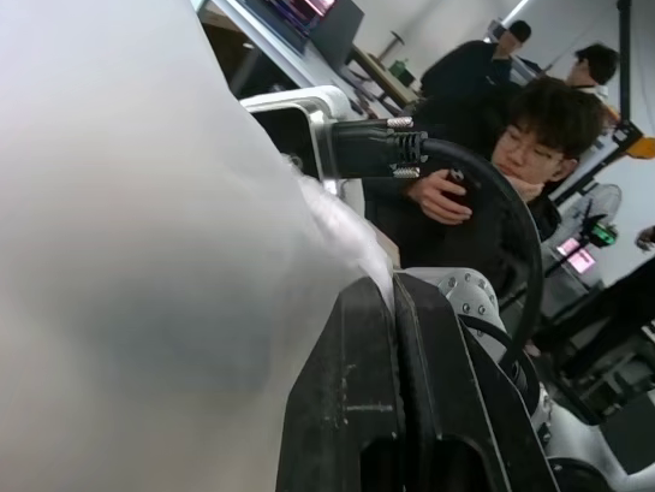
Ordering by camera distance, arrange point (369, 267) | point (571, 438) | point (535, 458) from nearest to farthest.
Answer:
point (535, 458) → point (369, 267) → point (571, 438)

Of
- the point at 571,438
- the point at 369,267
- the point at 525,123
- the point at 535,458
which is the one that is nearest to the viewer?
the point at 535,458

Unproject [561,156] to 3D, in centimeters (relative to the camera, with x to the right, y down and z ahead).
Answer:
(45.8, -17.4, 91.7)

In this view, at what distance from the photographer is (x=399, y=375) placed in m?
0.067

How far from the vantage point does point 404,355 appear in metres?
0.069

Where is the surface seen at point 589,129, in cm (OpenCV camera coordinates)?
(50.1, -22.3, 89.5)

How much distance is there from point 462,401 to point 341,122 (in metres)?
0.104

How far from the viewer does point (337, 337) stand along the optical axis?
7.4 centimetres

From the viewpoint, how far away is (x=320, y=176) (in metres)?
0.140

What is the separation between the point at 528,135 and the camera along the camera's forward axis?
0.915m

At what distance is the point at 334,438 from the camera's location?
2.29 inches

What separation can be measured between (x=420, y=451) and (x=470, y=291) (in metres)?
0.205

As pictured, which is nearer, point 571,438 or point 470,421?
point 470,421

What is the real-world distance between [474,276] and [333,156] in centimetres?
15.0

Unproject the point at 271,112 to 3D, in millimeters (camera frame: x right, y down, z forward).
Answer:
(-17, -41, 147)

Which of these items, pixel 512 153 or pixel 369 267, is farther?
pixel 512 153

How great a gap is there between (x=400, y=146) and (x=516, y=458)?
0.107 m

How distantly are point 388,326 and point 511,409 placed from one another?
0.021 metres

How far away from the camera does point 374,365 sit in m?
0.066

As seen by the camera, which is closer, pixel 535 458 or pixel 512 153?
pixel 535 458

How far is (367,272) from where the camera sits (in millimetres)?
91

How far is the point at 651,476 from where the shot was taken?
0.272 meters

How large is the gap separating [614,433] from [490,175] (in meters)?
0.244
